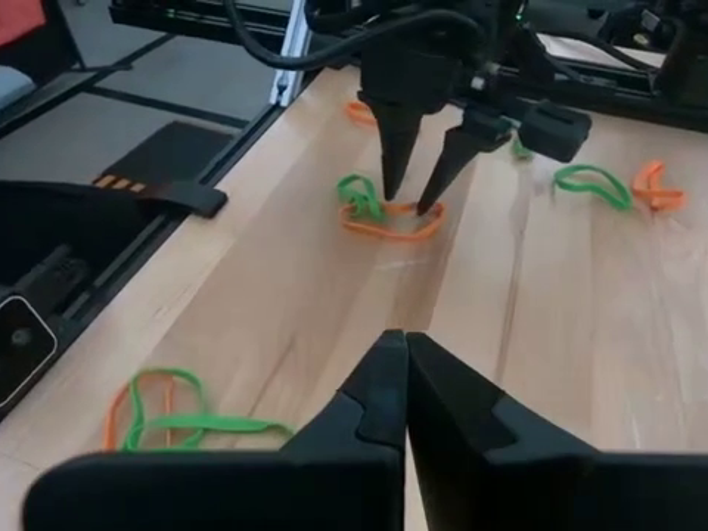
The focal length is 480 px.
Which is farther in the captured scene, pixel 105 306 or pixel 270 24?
pixel 270 24

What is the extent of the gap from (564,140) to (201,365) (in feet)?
0.757

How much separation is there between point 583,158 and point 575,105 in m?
0.091

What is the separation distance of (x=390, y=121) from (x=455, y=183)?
3.76 inches

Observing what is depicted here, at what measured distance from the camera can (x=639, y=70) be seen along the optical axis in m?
0.482

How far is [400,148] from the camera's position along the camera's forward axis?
0.322 metres

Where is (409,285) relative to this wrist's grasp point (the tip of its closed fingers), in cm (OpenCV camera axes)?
(2.2, -0.6, 19.3)

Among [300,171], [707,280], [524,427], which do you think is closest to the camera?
[524,427]

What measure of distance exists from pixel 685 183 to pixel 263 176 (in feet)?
1.133

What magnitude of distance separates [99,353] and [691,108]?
52.5cm

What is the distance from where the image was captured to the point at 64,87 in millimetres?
2089

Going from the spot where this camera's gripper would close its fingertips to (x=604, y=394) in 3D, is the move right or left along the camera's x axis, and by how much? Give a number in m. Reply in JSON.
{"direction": "right", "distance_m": 0.120}

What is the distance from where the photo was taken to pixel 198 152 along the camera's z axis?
1.792 meters

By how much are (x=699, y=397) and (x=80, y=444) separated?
0.317m

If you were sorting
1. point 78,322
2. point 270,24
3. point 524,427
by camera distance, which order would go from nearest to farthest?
point 524,427
point 78,322
point 270,24

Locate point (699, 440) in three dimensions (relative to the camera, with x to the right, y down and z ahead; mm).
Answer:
(174, 88, 234)

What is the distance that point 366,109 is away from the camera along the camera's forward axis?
0.452m

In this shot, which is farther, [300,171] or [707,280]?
[300,171]

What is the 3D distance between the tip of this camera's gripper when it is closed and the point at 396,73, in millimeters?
199

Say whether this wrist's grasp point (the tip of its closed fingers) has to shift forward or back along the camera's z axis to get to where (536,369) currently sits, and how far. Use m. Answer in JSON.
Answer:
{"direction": "forward", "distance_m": 0.152}

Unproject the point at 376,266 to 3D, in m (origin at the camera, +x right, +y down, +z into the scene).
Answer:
(0.015, 0.000, 0.312)

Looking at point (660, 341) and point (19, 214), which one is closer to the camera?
point (660, 341)

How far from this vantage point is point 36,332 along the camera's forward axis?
0.237 m

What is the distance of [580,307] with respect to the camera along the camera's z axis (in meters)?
0.292

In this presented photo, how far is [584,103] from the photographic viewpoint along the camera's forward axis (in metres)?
0.463

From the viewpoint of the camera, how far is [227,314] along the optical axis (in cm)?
28.2

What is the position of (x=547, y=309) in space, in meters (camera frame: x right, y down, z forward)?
(0.119, 0.027, 0.291)
